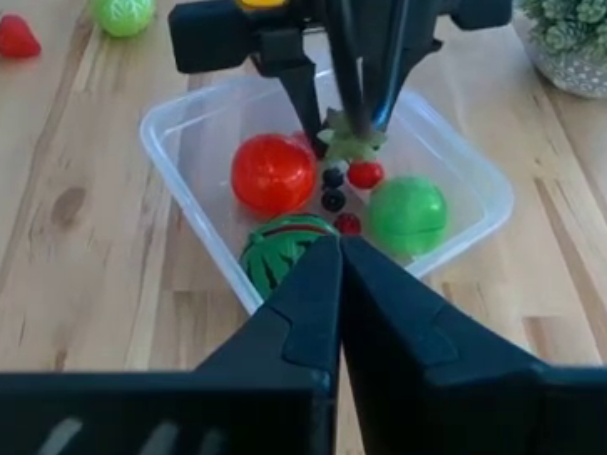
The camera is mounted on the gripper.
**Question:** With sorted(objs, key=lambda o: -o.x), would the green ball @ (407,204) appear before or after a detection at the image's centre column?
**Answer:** Before.

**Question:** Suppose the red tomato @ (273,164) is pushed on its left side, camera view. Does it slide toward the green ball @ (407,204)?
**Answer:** Yes.

